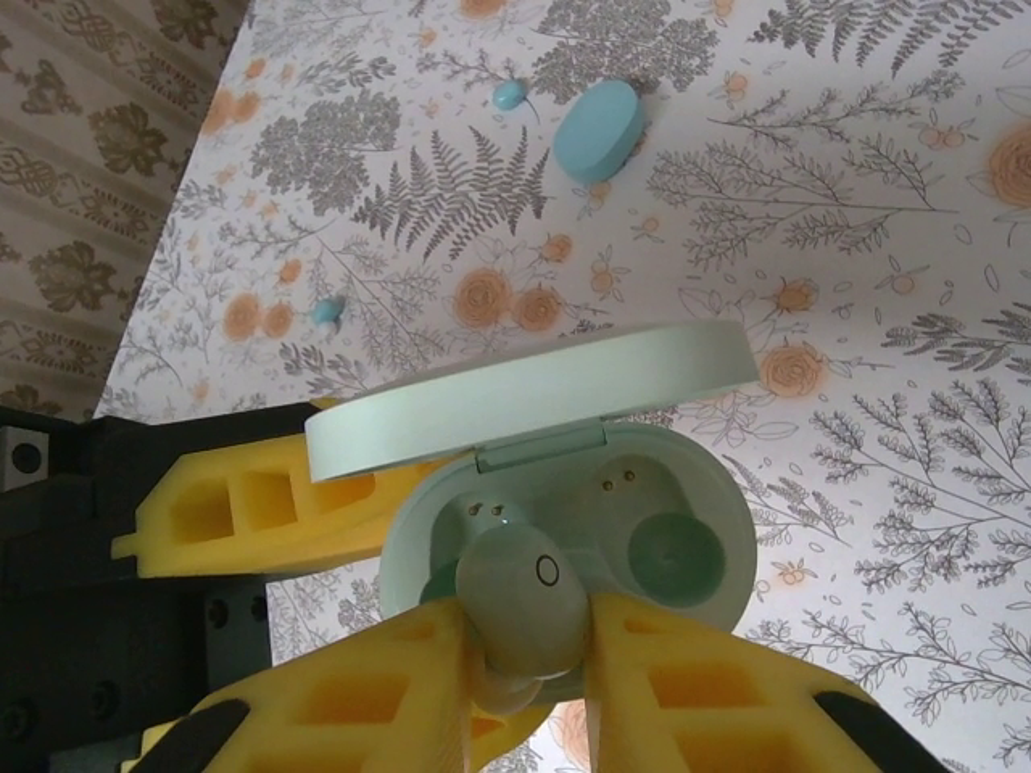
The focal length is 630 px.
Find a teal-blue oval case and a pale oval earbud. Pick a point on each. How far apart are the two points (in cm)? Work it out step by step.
Teal-blue oval case: pixel (600, 132), depth ≈ 36.2 cm
Pale oval earbud: pixel (521, 591), depth ≈ 7.9 cm
Difference in the image plane ≈ 17.8 cm
Depth difference = 36.2 − 7.9 = 28.3 cm
Distance = √(difference in the image plane² + depth difference²) = √(17.8² + 28.3²) = 33.4 cm
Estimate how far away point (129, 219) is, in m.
0.61
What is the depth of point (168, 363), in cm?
52.3
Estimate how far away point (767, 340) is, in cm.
31.9
